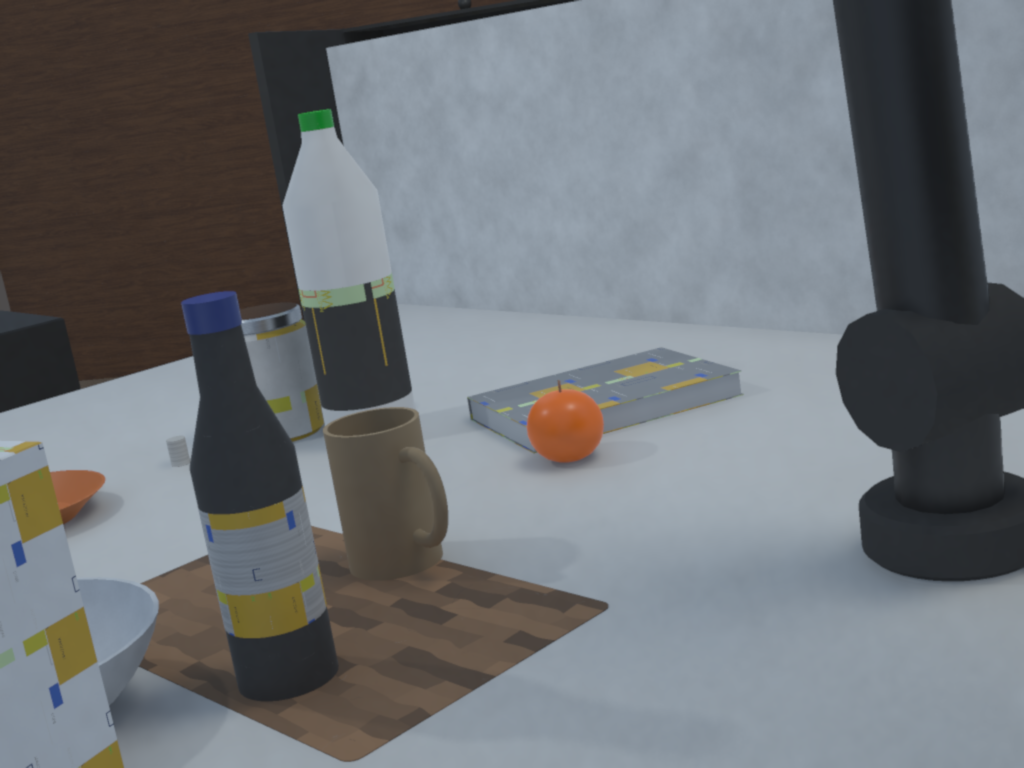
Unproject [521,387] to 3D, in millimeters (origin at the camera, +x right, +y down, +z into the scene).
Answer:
(9, 3, 1248)

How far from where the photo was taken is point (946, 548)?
749 mm

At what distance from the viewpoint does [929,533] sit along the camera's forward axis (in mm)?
751

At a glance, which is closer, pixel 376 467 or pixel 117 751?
pixel 117 751

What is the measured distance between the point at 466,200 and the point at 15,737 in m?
1.26

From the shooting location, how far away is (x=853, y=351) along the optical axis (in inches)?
30.39

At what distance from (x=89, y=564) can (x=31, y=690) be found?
17.94 inches

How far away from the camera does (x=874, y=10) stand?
0.71m

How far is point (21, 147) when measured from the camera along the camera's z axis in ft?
15.53

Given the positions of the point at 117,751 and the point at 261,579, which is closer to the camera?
the point at 117,751

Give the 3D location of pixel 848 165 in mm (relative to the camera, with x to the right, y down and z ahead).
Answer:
(338, -220, 1294)

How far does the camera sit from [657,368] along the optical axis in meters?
1.24

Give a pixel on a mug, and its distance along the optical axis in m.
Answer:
(386, 493), 0.871 m

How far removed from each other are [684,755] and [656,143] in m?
0.97

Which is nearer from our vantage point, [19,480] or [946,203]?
[19,480]

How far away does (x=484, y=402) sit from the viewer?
3.984 feet

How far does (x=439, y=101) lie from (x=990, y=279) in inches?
31.68

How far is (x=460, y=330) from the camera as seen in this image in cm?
167.1
